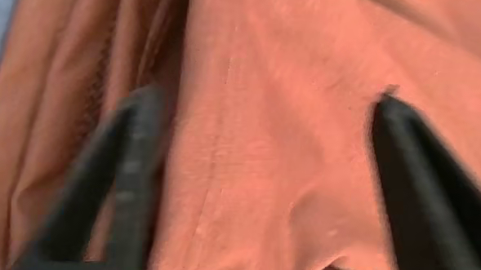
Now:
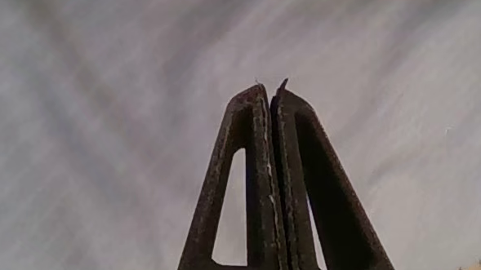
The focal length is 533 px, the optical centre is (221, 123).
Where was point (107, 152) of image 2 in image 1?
out of view
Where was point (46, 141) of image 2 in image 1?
out of view
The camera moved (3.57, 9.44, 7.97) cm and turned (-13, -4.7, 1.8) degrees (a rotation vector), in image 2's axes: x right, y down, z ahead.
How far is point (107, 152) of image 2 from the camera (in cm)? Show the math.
In image 1: out of view, so can't triangulate
Estimated depth ≈ 18.8 cm
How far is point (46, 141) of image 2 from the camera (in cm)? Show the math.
In image 1: out of view, so can't triangulate
Estimated depth ≈ 17.5 cm
